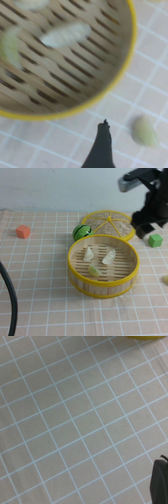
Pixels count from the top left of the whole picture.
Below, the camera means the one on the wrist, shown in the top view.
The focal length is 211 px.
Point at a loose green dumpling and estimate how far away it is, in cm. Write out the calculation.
Position in the image: (144, 131)
Edges: (137, 119), (148, 146)
Size in the image = √((148 − 137)² + (146 − 119)²) = 29 px
Physical size ≈ 4.6 cm
Distance from the camera = focal length × physical size / size in the image = 211 × 4.6 / 29 = 33.5 cm
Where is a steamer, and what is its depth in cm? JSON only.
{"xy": [37, 116], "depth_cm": 24.4}
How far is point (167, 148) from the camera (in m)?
0.335
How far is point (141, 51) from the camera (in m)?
0.326
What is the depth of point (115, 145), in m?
0.321
